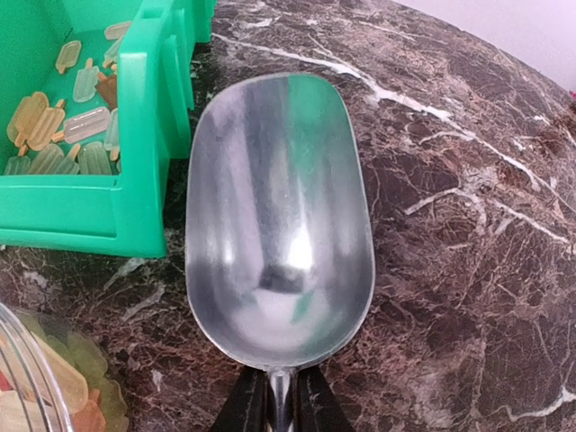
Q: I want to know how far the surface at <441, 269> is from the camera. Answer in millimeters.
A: Estimated at 136 mm.
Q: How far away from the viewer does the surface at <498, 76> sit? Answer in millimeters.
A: Roughly 210 mm from the viewpoint.
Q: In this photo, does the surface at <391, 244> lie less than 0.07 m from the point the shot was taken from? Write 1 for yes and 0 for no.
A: 0
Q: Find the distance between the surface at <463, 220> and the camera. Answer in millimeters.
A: Approximately 147 mm.
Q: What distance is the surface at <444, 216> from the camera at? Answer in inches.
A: I'd say 5.8 in.
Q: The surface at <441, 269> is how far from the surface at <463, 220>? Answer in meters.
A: roughly 0.034 m
